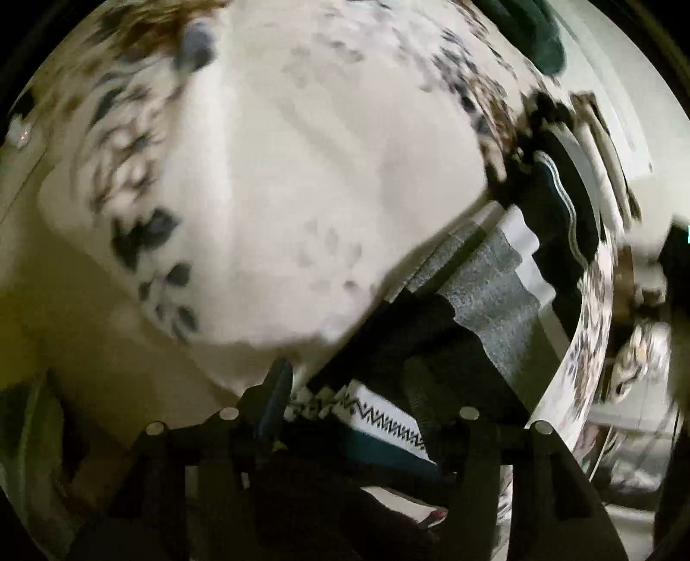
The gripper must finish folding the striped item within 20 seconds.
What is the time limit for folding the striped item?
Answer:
20 seconds
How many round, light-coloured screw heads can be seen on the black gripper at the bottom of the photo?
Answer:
There are four round screw heads.
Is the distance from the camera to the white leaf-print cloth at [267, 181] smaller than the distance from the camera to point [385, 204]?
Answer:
yes
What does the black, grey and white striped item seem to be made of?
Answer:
It seems to be made of soft fabric.
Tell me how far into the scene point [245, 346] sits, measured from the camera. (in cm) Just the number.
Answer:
13.7
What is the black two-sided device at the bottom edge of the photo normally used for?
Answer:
It is normally used for gripping and picking up objects.
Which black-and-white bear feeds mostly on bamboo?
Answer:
The giant panda
